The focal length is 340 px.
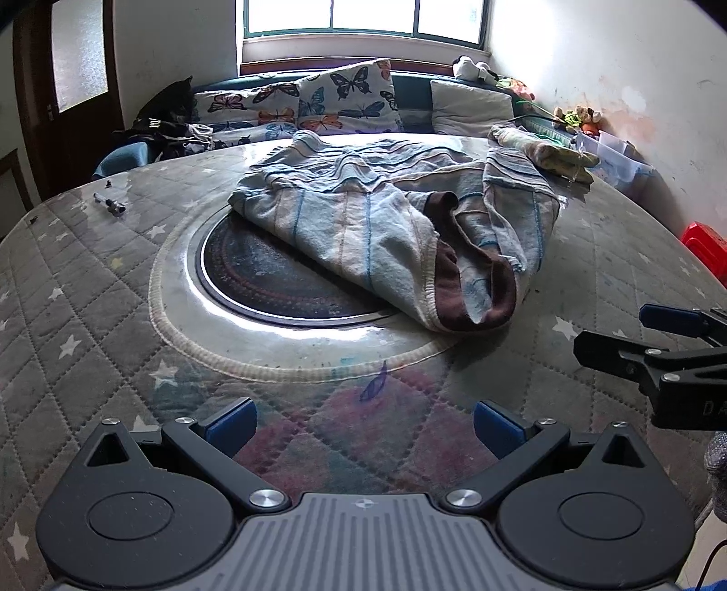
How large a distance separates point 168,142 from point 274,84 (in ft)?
2.262

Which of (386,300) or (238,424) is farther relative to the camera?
(386,300)

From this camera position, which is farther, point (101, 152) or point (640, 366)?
point (101, 152)

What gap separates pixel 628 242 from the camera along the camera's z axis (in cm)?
35.1

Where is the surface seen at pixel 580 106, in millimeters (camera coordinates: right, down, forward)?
(1412, -1408, 1559)

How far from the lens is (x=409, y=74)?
1726 millimetres

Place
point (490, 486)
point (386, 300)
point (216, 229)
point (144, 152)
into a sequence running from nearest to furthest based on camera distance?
point (490, 486)
point (386, 300)
point (216, 229)
point (144, 152)

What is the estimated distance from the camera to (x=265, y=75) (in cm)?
153.9

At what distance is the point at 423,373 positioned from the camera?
0.633 feet

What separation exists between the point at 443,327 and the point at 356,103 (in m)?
1.871

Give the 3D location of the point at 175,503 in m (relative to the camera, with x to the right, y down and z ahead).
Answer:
(-0.039, 0.037, 0.053)

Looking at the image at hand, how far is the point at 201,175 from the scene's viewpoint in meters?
0.411

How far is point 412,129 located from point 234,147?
5.466 ft

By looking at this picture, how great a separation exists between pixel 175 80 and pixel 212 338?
6.984 ft

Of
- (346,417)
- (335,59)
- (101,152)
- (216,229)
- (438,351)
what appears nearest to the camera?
(346,417)

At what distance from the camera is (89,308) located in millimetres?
216

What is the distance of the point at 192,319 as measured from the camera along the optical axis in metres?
0.213

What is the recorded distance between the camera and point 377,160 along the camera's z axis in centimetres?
42.8

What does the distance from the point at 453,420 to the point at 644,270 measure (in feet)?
1.112

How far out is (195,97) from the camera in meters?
1.389

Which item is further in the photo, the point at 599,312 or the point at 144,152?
the point at 144,152

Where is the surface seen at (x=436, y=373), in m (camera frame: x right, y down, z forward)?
(0.041, 0.031, 0.193)

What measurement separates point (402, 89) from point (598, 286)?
6.567ft
